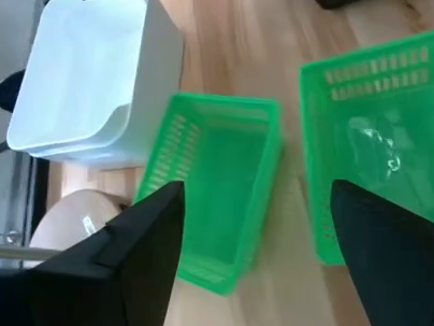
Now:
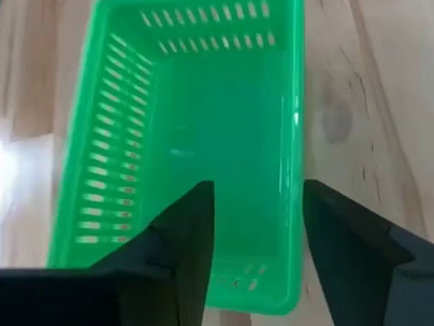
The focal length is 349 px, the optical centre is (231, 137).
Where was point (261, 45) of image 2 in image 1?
[415, 82]
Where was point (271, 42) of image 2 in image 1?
[424, 79]
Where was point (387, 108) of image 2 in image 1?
out of view
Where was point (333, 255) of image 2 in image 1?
on the gripper
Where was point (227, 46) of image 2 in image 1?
[386, 87]
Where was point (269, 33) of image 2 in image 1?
[423, 73]
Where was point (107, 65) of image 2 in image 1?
[313, 110]
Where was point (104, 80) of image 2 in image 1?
[313, 121]
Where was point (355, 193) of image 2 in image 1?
out of view
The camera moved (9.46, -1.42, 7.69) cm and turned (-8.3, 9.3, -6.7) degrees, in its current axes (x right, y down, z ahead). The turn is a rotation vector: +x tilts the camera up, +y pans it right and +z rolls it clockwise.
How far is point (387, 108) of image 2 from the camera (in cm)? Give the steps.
Same point in image 1: out of view, so can't triangulate
Depth by eye ~ 20.4 cm
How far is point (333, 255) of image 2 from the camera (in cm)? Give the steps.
Same point in image 1: it moves with the camera, so can't triangulate
Depth by eye ~ 8.3 cm
